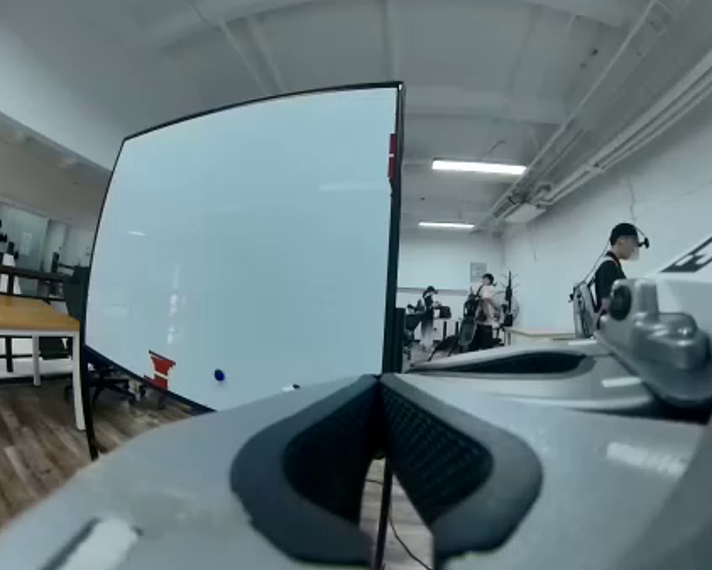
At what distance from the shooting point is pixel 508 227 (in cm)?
418.0

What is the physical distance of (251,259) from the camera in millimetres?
618

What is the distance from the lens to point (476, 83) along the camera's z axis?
1949 mm

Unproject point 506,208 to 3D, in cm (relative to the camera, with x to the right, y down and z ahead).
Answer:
(252.5, -121.4, 372.8)

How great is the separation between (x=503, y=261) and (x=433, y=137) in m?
2.53

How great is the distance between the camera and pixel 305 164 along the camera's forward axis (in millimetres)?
593

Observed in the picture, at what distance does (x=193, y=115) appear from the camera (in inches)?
27.70

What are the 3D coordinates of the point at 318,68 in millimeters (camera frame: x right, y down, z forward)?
(-408, -2162, 2003)

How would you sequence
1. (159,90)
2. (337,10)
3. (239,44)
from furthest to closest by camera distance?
1. (159,90)
2. (239,44)
3. (337,10)

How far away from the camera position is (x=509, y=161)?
3010mm

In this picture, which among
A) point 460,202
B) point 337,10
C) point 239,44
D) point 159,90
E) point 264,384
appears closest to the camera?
point 264,384

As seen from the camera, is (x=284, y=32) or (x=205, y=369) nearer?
(x=205, y=369)

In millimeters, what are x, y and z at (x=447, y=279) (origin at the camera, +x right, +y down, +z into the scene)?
(1563, -62, 4232)

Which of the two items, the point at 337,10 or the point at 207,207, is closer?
the point at 207,207

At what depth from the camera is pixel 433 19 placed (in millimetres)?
1393

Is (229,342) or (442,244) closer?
(229,342)

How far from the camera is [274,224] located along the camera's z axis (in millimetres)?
606

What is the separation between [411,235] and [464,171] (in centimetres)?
146.7

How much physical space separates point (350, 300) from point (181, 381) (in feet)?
1.85

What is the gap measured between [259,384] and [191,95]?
3.36 m

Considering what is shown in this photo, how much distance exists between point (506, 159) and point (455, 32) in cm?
202.5

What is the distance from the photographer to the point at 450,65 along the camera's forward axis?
1802 millimetres

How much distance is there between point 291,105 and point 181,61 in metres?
2.67
